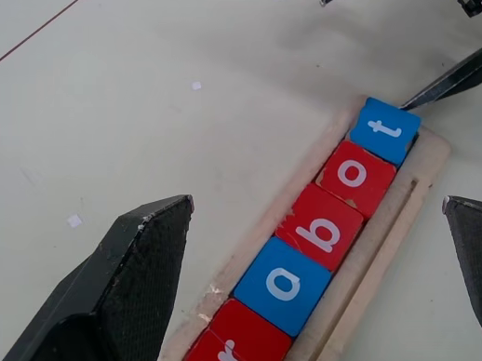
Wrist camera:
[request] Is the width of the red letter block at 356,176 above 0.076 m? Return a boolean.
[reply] false
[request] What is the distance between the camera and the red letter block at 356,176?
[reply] 0.175 m
